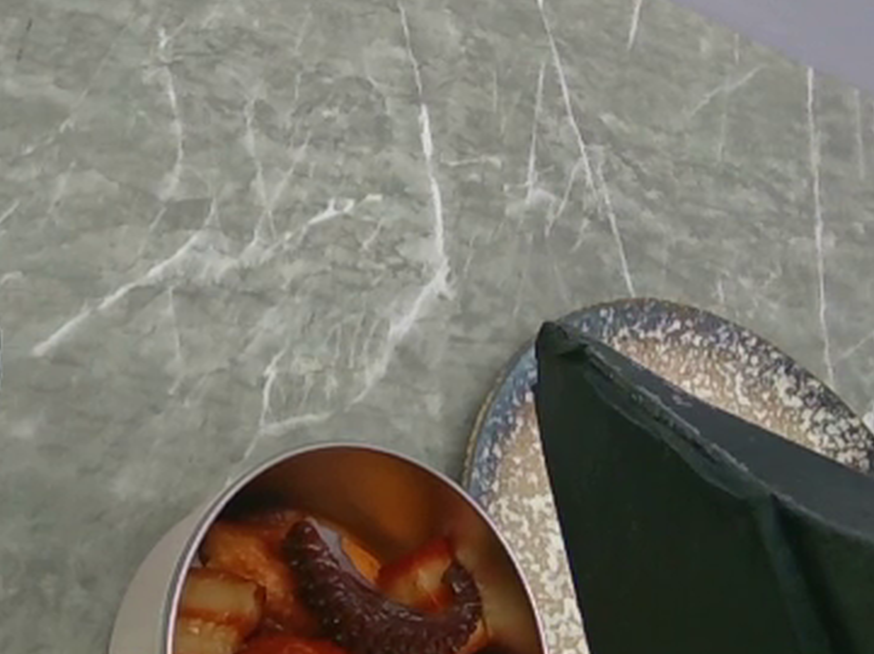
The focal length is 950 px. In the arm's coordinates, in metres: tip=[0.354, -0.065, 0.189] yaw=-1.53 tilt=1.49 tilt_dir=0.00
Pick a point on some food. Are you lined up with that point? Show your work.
Food: pixel (320, 643)
Going straight down, the gripper lands at: (18, 582)
Gap right in the image: about 0.081 m
Gap up in the image: about -0.015 m
Image right, in the arm's axes = (cos(yaw), sin(yaw)) = (cos(-1.53), sin(-1.53)) = (0.041, -0.999)
Image up, in the arm's axes = (-sin(yaw), cos(yaw)) = (0.999, 0.041)
Move = gap right * image right + gap up * image up = 0.081 * (0.041, -0.999) + (-0.015) * (0.999, 0.041) = (-0.012, -0.082) m
Target = tip + move = (0.354, -0.065) + (-0.012, -0.082) = (0.342, -0.147) m
Distance to move = sqrt((-0.012)^2 + (-0.082)^2) = 0.083 m
Lined up (within 0.02 m)? 0.083 >= 0.02, so no
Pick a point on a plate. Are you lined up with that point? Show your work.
Plate: pixel (693, 347)
Going straight down, the gripper lands at: (18, 582)
Gap right in the image: about 0.283 m
Gap up in the image: about 0.134 m
Image right, in the arm's axes = (cos(yaw), sin(yaw)) = (cos(-1.53), sin(-1.53)) = (0.041, -0.999)
Image up, in the arm's axes = (-sin(yaw), cos(yaw)) = (0.999, 0.041)
Move = gap right * image right + gap up * image up = 0.283 * (0.041, -0.999) + 0.134 * (0.999, 0.041) = (0.145, -0.277) m
Target = tip + move = (0.354, -0.065) + (0.145, -0.277) = (0.499, -0.342) m
Distance to move = sqrt(0.145^2 + (-0.277)^2) = 0.313 m
Lined up (within 0.02 m)? 0.313 >= 0.02, so no
